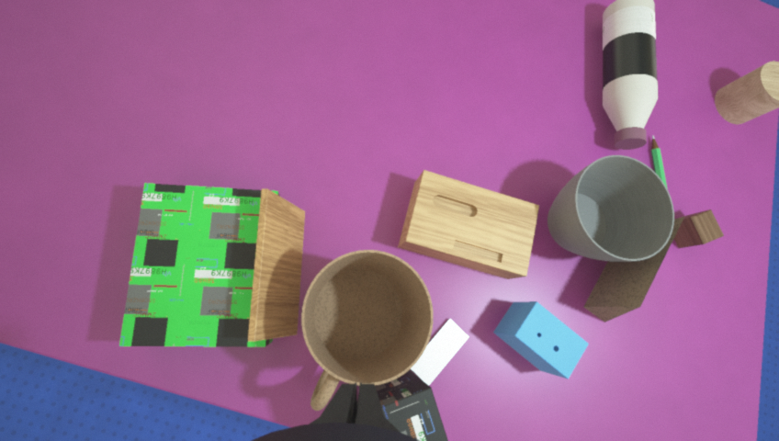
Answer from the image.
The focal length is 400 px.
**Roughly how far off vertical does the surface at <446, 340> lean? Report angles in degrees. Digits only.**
90

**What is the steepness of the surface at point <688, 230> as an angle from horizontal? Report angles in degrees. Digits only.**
90

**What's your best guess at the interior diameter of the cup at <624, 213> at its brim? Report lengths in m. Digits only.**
0.096

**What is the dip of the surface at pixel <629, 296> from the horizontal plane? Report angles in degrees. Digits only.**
90

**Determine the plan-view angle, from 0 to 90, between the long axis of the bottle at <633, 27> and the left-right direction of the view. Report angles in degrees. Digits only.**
83

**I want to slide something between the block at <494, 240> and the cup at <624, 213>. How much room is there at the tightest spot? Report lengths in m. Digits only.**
0.018

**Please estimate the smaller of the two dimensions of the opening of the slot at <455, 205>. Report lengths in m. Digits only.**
0.012

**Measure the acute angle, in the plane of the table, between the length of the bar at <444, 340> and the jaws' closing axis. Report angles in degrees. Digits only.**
47

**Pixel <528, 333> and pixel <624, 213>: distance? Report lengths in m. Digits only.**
0.174

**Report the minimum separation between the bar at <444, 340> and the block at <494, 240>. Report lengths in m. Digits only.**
0.054

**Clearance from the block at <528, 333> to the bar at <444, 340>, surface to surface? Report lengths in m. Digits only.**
0.027

